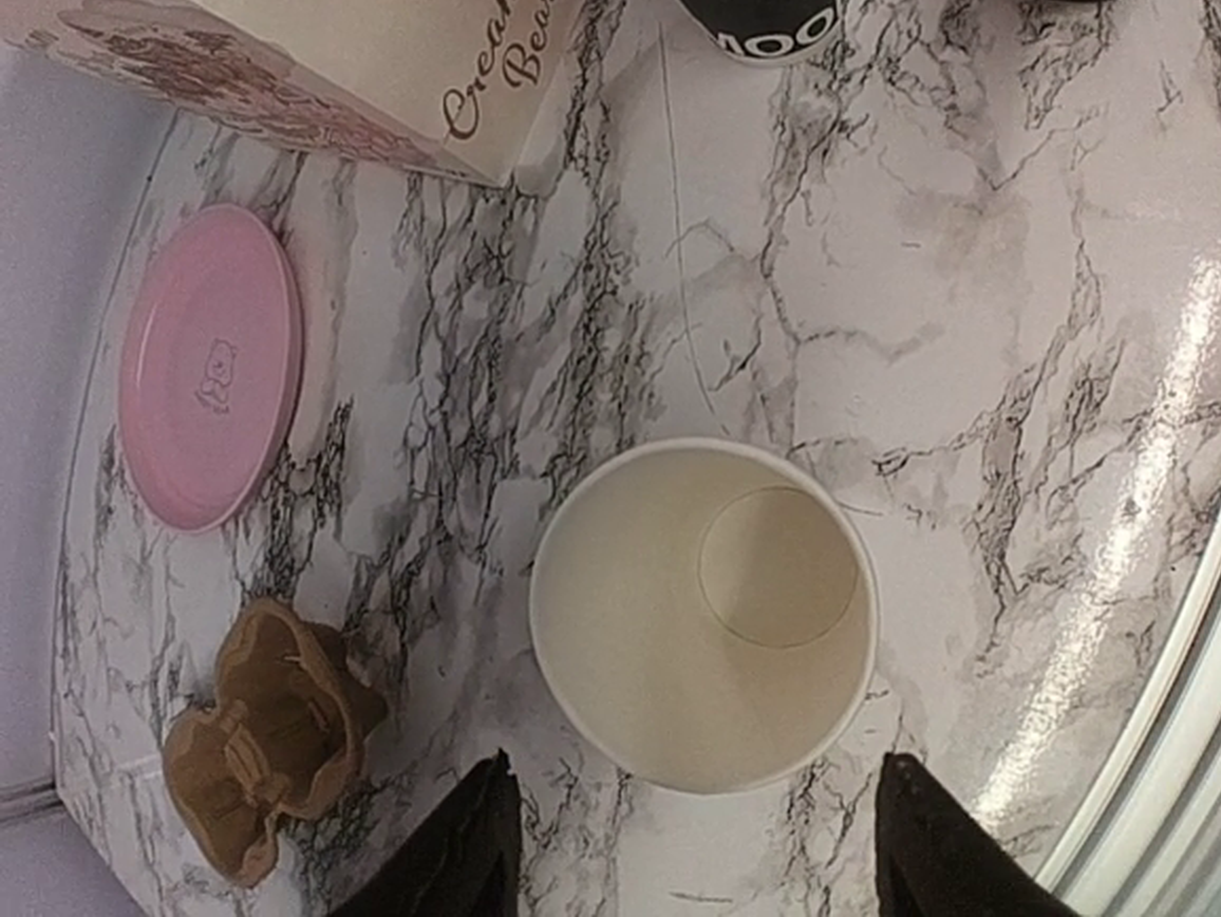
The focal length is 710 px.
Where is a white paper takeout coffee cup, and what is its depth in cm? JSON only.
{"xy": [702, 611], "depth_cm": 26.9}
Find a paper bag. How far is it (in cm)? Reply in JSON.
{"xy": [317, 9], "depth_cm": 18.5}
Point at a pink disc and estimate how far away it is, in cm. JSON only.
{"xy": [208, 368], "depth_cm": 37.6}
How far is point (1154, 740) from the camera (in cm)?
21.8
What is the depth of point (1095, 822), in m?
0.22
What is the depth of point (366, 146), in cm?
29.9
